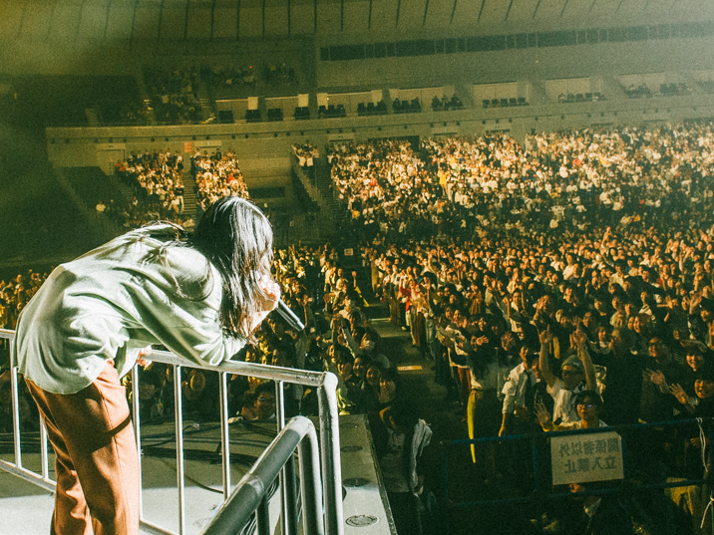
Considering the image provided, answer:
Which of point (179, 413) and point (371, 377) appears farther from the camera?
point (371, 377)

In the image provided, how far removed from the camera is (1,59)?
2748cm

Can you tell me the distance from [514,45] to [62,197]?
73.6 feet

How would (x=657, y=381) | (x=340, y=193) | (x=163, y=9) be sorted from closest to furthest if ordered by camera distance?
1. (x=657, y=381)
2. (x=340, y=193)
3. (x=163, y=9)

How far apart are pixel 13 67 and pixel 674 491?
102ft

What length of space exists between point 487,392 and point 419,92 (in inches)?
1106

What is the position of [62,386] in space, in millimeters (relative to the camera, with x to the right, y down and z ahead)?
(-799, 321, 1761)

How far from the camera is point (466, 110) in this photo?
28362 millimetres

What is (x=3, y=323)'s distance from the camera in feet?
27.1

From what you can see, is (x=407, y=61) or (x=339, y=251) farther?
(x=407, y=61)

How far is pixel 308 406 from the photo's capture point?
499cm

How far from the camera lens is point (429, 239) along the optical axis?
17870mm

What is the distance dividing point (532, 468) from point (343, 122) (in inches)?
979

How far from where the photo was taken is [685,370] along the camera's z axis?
5206 millimetres

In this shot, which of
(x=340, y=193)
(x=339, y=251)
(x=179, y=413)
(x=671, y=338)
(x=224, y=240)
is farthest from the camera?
(x=340, y=193)

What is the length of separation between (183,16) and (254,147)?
30.1 ft

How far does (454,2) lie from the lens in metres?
32.9

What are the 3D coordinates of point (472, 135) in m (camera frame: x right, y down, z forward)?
(4.69, -5.45, 27.92)

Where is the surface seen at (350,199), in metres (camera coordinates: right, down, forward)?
(-0.26, -2.35, 23.07)

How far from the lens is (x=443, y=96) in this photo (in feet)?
105

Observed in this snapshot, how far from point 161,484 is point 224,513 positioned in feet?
8.81

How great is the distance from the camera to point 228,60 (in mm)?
31964

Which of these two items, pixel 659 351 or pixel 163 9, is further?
pixel 163 9
